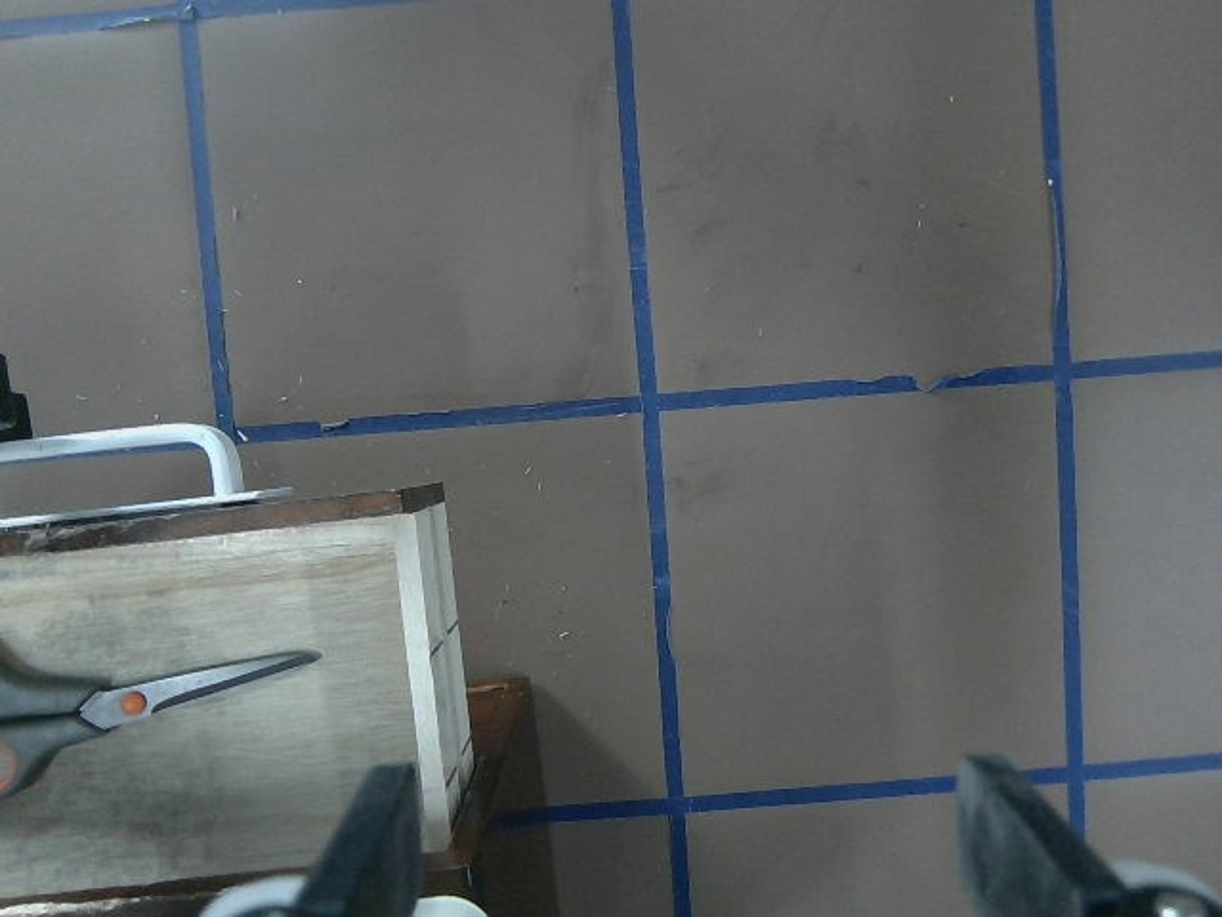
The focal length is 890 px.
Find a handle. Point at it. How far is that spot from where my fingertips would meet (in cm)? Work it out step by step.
Where the fingertips would meet: at (681, 780), depth ≈ 16.0 cm
Handle: at (31, 744), depth ≈ 38.0 cm
Ahead = object depth − fingertip depth = 38.0 − 16.0 = 22.0 cm
Right of the fingertips ≈ -26.3 cm
Down from the fingertips ≈ 6.4 cm
Straight-line distance = √(ahead² + right² + down²) = √(22.0² + (-26.3)² + 6.4²) = 34.9 cm
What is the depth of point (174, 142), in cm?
49.1
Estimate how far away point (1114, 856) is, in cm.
52.7
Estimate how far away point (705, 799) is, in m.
0.523
